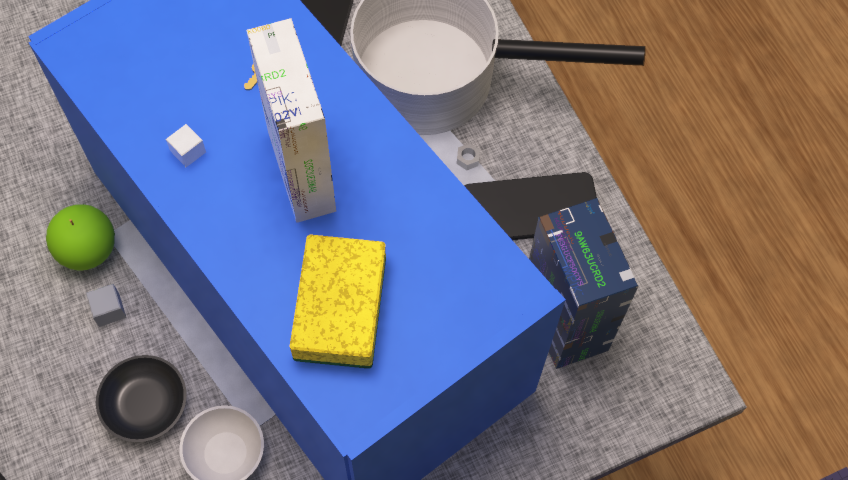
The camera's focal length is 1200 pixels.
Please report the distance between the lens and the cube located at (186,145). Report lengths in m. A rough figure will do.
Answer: Approx. 1.1m
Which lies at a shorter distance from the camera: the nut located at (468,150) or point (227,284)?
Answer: Point (227,284)
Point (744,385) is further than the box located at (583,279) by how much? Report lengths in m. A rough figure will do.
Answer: Approx. 1.1m
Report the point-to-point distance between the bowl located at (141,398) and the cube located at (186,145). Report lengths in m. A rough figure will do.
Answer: Approx. 0.3m
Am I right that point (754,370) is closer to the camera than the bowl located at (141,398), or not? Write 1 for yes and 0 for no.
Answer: 0
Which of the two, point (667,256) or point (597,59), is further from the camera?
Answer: Point (667,256)
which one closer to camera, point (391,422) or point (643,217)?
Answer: Point (391,422)
